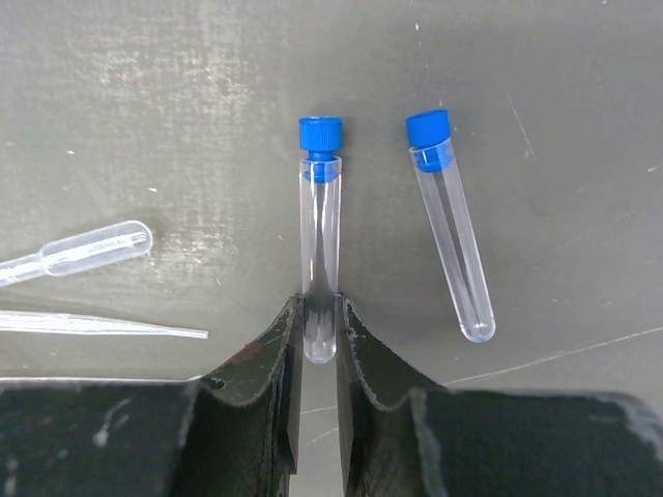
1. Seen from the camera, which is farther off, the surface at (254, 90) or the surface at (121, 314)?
surface at (121, 314)
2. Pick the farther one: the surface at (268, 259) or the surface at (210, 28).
surface at (268, 259)
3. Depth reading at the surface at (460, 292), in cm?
15.1
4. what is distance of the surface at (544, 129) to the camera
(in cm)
13.1
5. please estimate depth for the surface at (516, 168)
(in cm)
13.5
